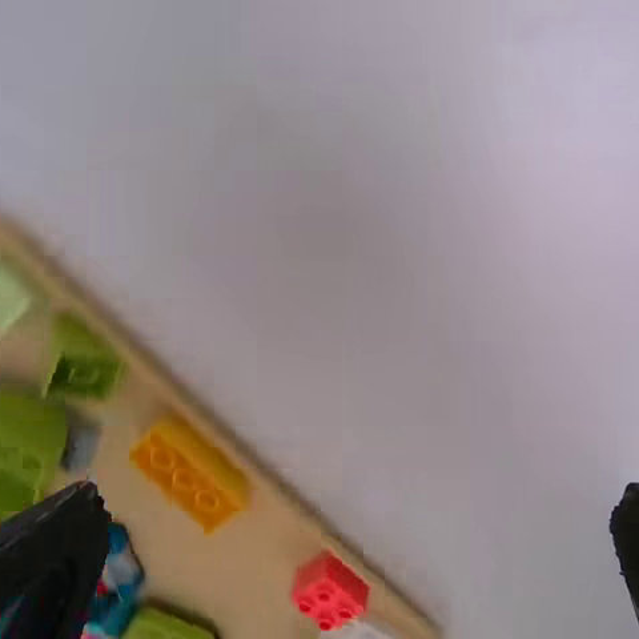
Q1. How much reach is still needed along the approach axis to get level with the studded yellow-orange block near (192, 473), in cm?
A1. ~13.6 centimeters.

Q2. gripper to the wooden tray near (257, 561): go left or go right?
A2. Left.

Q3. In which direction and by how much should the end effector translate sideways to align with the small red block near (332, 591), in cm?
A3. Left: 1.2 centimeters.

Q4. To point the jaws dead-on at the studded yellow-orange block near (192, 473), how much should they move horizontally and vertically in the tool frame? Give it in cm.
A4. Left: 8.4 centimeters / down: 11.4 centimeters.

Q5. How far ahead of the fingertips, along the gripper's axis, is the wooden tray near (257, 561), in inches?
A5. ~5.8 inches.

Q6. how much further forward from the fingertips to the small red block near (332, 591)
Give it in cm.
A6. ~12.0 centimeters.

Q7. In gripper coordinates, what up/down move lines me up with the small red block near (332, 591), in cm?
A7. Down: 18.3 centimeters.

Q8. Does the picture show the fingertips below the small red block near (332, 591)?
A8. No.

